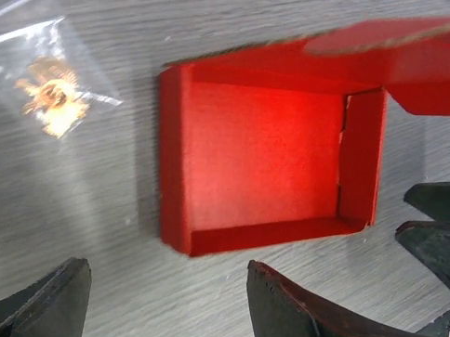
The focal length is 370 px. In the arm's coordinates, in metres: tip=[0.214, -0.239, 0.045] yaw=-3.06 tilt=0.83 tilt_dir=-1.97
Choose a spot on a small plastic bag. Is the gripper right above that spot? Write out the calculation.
Small plastic bag: at (20, 45)
Where the gripper would land: (136, 250)
Offset right in the picture ~ -0.049 m
Offset up in the picture ~ 0.087 m
Picture right, in the arm's axes = (cos(yaw), sin(yaw)) = (cos(-3.06), sin(-3.06)) = (-0.997, -0.082)
Picture up, in the arm's axes = (-sin(yaw), cos(yaw)) = (0.082, -0.997)
Move = offset right * picture right + offset up * picture up = -0.049 * (-0.997, -0.082) + 0.087 * (0.082, -0.997) = (0.056, -0.083) m
Target = tip + move = (0.214, -0.239) + (0.056, -0.083) = (0.270, -0.322) m
Distance to move = sqrt(0.056**2 + (-0.083)**2) = 0.100 m
Lined up (within 0.02 m)? 0.100 >= 0.02, so no
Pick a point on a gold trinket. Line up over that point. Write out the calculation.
Gold trinket: at (56, 96)
Where the gripper would land: (136, 250)
Offset right in the picture ~ -0.036 m
Offset up in the picture ~ 0.069 m
Picture right, in the arm's axes = (cos(yaw), sin(yaw)) = (cos(-3.06), sin(-3.06)) = (-0.997, -0.082)
Picture up, in the arm's axes = (-sin(yaw), cos(yaw)) = (0.082, -0.997)
Move = offset right * picture right + offset up * picture up = -0.036 * (-0.997, -0.082) + 0.069 * (0.082, -0.997) = (0.042, -0.066) m
Target = tip + move = (0.214, -0.239) + (0.042, -0.066) = (0.256, -0.305) m
Distance to move = sqrt(0.042**2 + (-0.066)**2) = 0.078 m
Already lined up (within 0.02 m)? 0.078 >= 0.02, so no
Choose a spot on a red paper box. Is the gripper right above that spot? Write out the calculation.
Red paper box: at (272, 126)
Where the gripper would land: (136, 250)
Offset right in the picture ~ 0.078 m
Offset up in the picture ~ 0.063 m
Picture right, in the arm's axes = (cos(yaw), sin(yaw)) = (cos(-3.06), sin(-3.06)) = (-0.997, -0.082)
Picture up, in the arm's axes = (-sin(yaw), cos(yaw)) = (0.082, -0.997)
Move = offset right * picture right + offset up * picture up = 0.078 * (-0.997, -0.082) + 0.063 * (0.082, -0.997) = (-0.073, -0.069) m
Target = tip + move = (0.214, -0.239) + (-0.073, -0.069) = (0.141, -0.308) m
Distance to move = sqrt((-0.073)**2 + (-0.069)**2) = 0.100 m
Lined up (within 0.02 m)? 0.100 >= 0.02, so no
